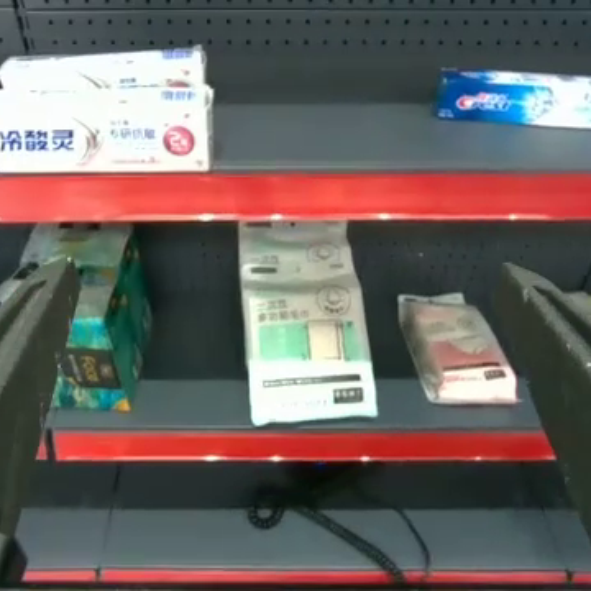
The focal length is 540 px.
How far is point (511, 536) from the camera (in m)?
1.060
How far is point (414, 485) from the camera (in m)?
1.124
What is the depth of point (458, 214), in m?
0.488
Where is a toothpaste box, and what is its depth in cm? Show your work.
Pixel: (485, 96)
Endpoints: (548, 125), (551, 74)
Apparent size = √((551 - 548)² + (125 - 74)²) = 51 px
Real size ≈ 4.7 cm
Depth = focal length × real size / apparent size = 540 × 4.7 / 51 = 49.8 cm
